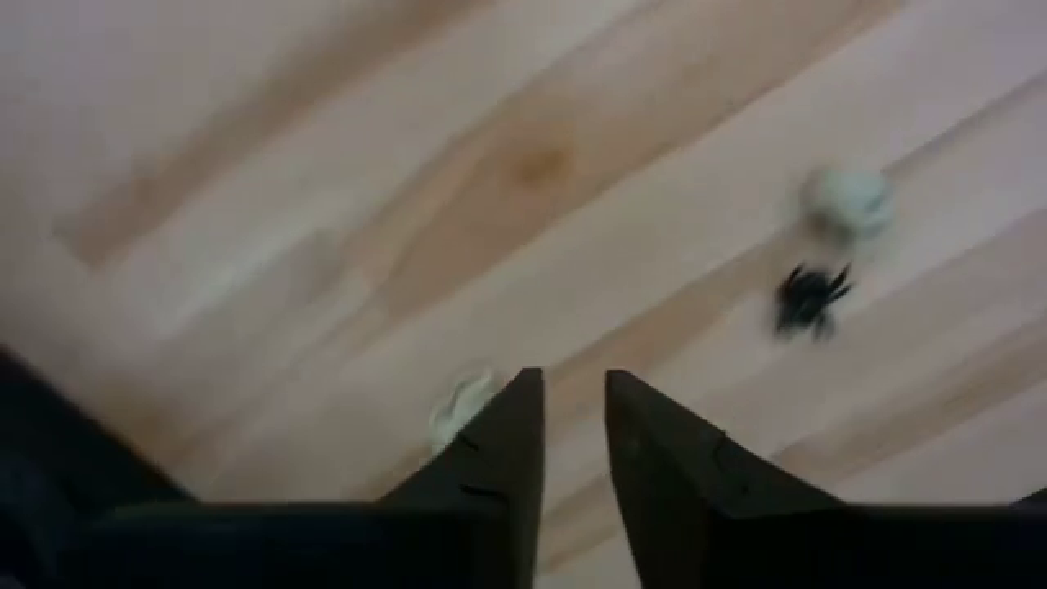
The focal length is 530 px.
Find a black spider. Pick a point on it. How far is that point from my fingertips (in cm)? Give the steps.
Where the fingertips would meet: pixel (577, 392), depth ≈ 11.0 cm
Black spider: pixel (808, 298), depth ≈ 19.0 cm
Forward = object depth - fingertip depth = 19.0 - 11.0 = 8.0 cm
Right of the fingertips ≈ 9.1 cm
Down from the fingertips ≈ -1.9 cm
Straight-line distance = sqrt(forward^2 + right^2 + down^2) = sqrt(8.0^2 + 9.1^2 + (-1.9)^2) = 12.3 cm
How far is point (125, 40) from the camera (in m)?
0.144
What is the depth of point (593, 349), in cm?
19.4
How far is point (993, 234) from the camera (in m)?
0.187
